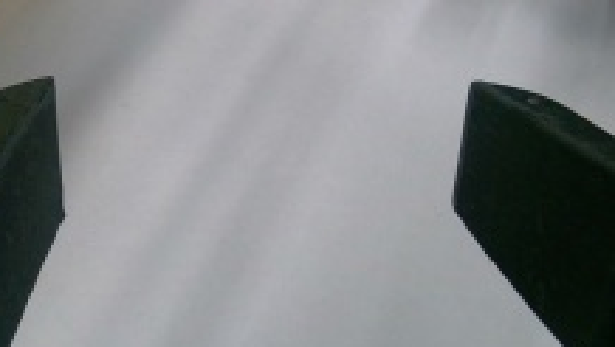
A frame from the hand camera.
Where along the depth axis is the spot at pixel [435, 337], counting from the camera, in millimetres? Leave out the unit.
259

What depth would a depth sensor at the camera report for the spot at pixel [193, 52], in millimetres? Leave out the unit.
280

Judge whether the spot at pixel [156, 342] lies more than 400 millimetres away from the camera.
Nope.

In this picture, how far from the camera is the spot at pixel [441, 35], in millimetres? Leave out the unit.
335

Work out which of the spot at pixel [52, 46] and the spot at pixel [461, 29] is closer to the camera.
spot at pixel [52, 46]

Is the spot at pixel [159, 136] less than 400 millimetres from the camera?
Yep.

